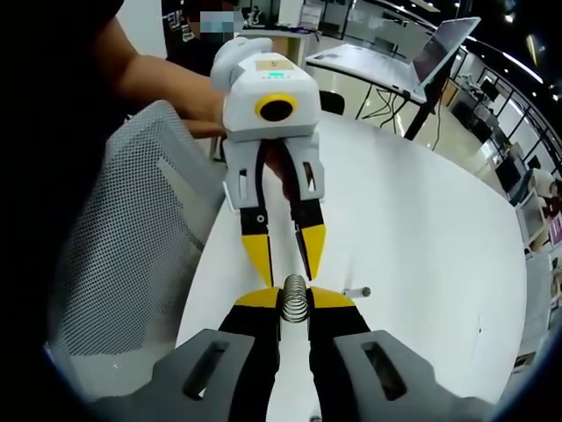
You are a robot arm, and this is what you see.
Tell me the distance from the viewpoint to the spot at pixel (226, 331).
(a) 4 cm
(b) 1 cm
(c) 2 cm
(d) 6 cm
d

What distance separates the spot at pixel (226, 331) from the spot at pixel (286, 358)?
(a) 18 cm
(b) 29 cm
a

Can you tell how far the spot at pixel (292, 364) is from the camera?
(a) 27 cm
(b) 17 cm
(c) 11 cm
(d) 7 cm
b

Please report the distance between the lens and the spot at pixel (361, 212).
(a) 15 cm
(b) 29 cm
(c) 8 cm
b

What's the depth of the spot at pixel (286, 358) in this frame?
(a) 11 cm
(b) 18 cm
b

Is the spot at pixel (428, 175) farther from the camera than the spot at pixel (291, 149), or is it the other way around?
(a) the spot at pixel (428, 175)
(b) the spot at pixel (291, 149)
a

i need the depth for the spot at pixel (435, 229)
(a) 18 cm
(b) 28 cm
b

